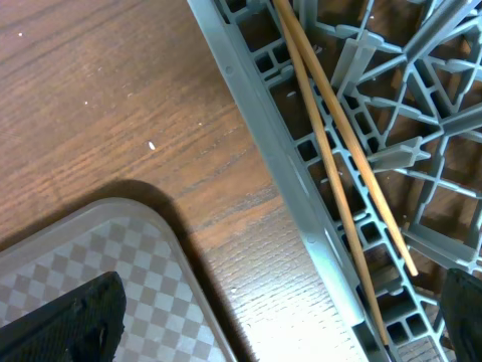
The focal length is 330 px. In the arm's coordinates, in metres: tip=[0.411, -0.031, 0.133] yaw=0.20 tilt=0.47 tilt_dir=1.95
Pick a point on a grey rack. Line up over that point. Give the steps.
Grey rack: at (442, 249)
Where the gripper would land: (293, 235)
Offset right in the image ≈ 0.076 m
Offset up in the image ≈ 0.003 m
Image right, in the arm's axes = (cos(yaw), sin(yaw)) = (cos(0.20), sin(0.20)) = (0.980, 0.199)
Image up, in the arm's axes = (-sin(yaw), cos(yaw)) = (-0.199, 0.980)
Move = offset right · image right + offset up · image up = 0.076 · (0.980, 0.199) + 0.003 · (-0.199, 0.980) = (0.074, 0.018) m
New position = tip + move = (0.411, -0.031) + (0.074, 0.018) = (0.485, -0.013) m
Distance to move = √(0.074² + 0.018²) = 0.076 m
Already lined up (within 0.02 m)? 0.076 ≥ 0.02, so no
